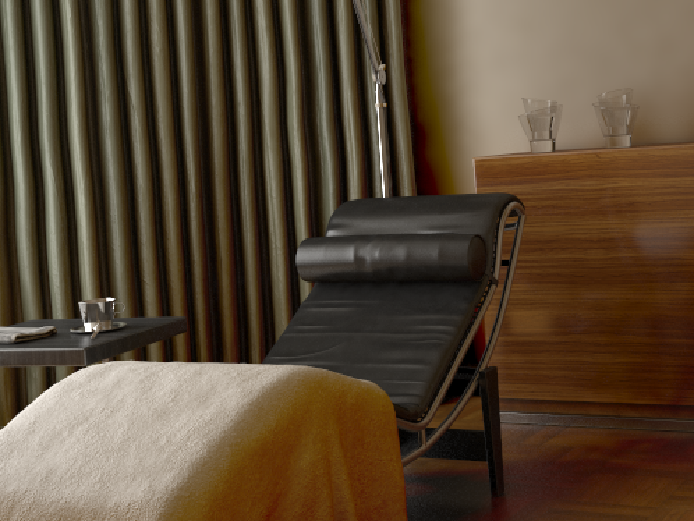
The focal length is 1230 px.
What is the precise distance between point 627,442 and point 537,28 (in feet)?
5.02

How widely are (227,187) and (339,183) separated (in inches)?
15.7

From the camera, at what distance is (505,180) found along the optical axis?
4.07 metres

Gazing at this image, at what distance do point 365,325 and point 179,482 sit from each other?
1.22 meters

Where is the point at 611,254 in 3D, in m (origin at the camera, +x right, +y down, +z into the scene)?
(0.84, -0.02, 3.91)

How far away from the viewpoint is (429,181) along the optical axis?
15.4ft

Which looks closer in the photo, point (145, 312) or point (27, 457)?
point (27, 457)

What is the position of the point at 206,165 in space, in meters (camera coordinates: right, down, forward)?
(-0.50, -0.34, 4.42)

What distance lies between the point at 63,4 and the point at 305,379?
82.7 inches

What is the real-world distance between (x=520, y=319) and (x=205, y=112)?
4.36 feet

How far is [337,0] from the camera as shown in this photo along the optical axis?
4.40m

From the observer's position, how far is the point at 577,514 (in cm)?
315

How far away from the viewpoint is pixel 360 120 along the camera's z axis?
4448mm

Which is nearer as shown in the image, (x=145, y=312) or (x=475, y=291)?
(x=475, y=291)

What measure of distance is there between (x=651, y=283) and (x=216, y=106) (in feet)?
5.33

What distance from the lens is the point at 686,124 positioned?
13.7 feet

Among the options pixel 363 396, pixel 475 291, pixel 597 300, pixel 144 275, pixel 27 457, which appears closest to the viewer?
pixel 27 457

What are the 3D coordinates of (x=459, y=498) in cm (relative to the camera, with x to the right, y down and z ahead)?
(30, 63, 338)

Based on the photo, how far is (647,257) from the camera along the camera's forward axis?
385 cm

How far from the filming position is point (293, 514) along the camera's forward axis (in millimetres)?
2511

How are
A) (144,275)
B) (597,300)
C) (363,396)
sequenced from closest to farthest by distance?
(363,396)
(597,300)
(144,275)

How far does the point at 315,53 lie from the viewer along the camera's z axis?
174 inches

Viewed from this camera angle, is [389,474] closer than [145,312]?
Yes
